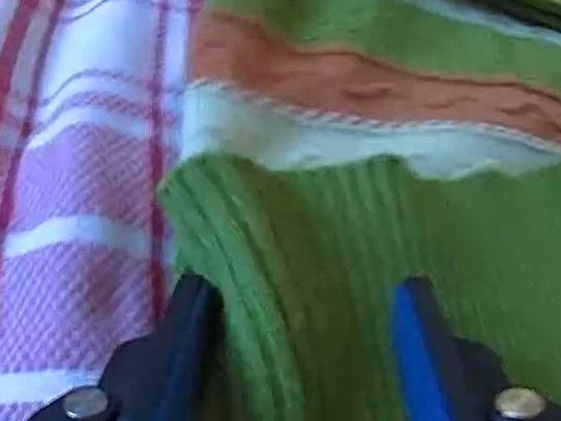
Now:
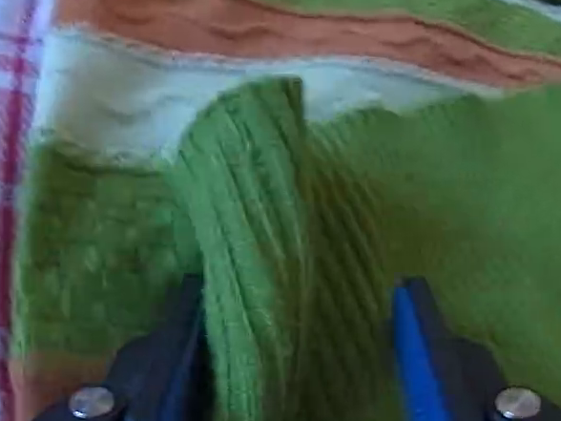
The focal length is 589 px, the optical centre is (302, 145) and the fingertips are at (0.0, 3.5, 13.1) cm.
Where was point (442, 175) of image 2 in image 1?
[541, 235]
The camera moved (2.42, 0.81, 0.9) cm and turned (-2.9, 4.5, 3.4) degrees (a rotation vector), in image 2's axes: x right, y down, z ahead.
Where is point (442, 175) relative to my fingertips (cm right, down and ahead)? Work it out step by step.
Match in image 1: (541, 235)
Lens distortion: too large to triangulate
Depth by eye: about 16.5 cm
Right of the camera = (x - centre x) * depth / focal length = (442 - 302) * 16.5 / 589 = 3.9 cm
Down from the camera = (y - centre y) * depth / focal length = (175 - 145) * 16.5 / 589 = 0.8 cm
From the fingertips = (right, down, depth) - fingertips = (3.9, 0.8, 16.5) - (0.0, 3.5, 13.1) = (3.9, -2.7, 3.4) cm
Would closing now pinch that exact spot? no
